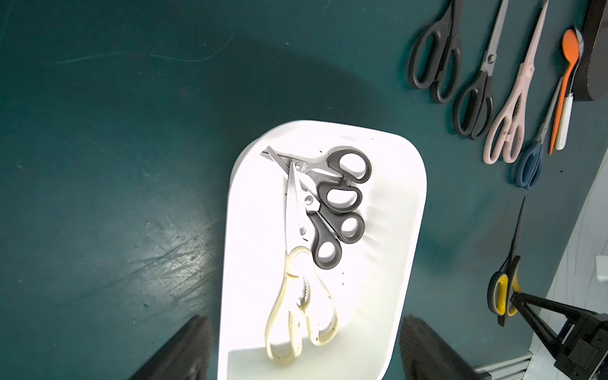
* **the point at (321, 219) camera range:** 234 millimeters.
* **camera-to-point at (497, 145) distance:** 334 millimeters.
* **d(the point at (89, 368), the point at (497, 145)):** 490 millimeters.
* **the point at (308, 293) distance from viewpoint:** 244 millimeters.
